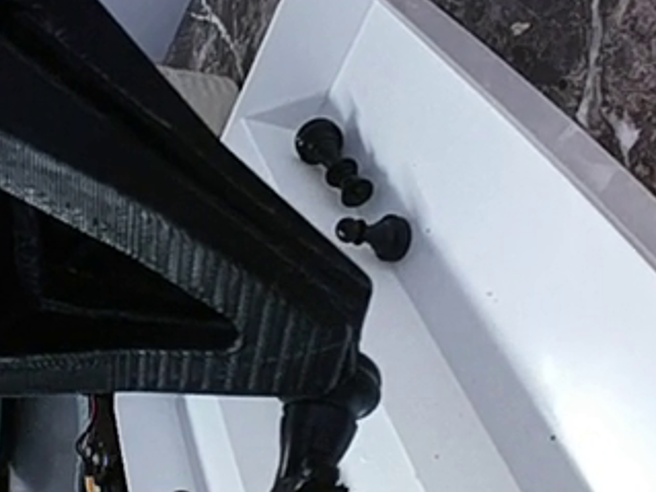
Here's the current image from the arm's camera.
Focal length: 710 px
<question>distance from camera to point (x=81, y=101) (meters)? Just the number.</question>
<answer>0.095</answer>
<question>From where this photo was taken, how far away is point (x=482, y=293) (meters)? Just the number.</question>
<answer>0.200</answer>
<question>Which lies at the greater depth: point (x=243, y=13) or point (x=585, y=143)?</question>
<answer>point (x=243, y=13)</answer>
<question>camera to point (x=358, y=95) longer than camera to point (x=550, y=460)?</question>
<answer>yes</answer>
